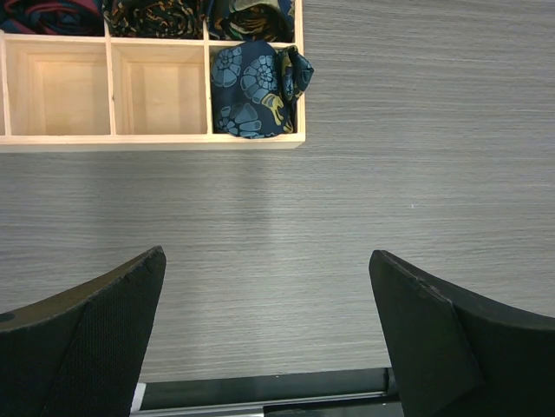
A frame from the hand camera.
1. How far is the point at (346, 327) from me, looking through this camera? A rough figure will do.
Roughly 0.36 m.
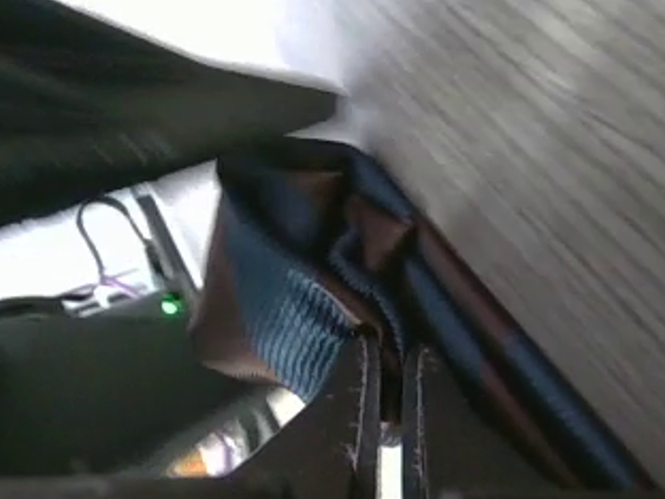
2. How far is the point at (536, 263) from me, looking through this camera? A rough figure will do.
Roughly 0.11 m.
